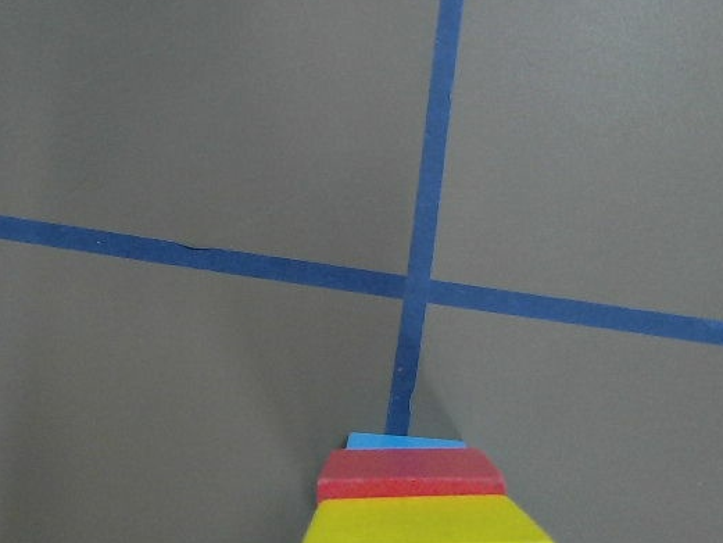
The yellow block at <426, 539> lies at roughly 15.4 cm from the camera.
Relative to point <344, 524>, the red block at <411, 472> is further back by 3.1 cm.
Subtracting the depth of point <360, 515> from that of point <297, 490> gives 10.0 cm.
The vector from the red block at <411, 472> to the yellow block at <426, 539> has a length of 4.4 cm.
The distance between the lens and point <146, 59> is 27.8 cm.
From where the picture was taken, point <217, 236> is about 27.6 cm away.
